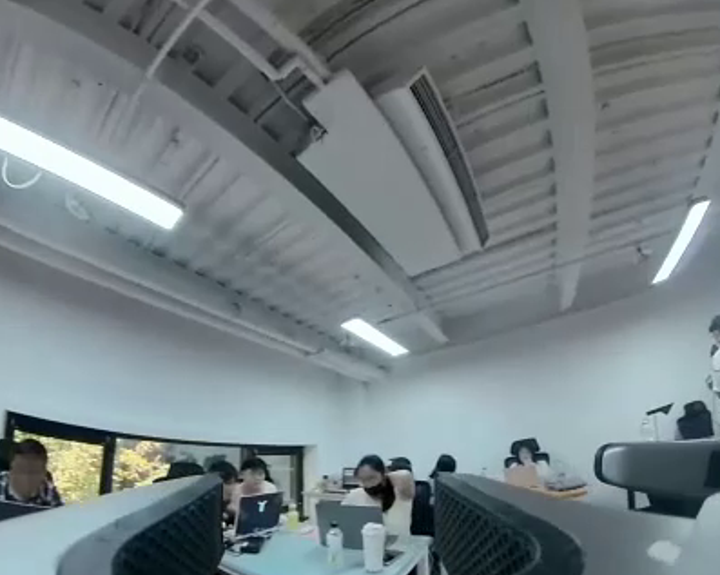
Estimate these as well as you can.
The spot at pixel <394, 427> — depth (m)? Just the number.
3.61
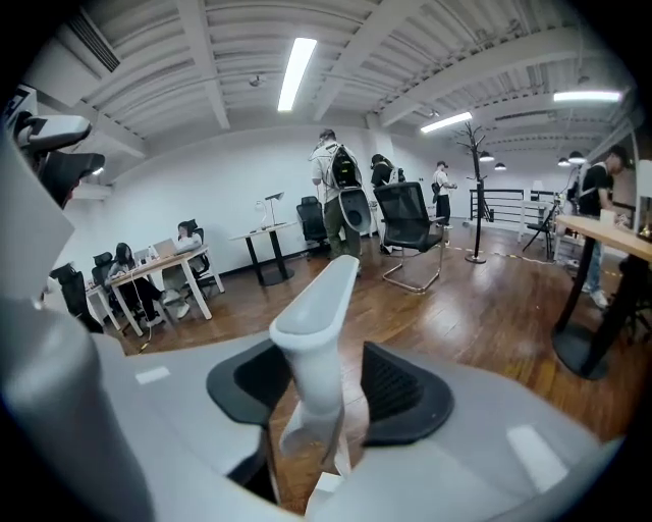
The spot at pixel <302, 277> — depth (m)? Just the number.
2.01
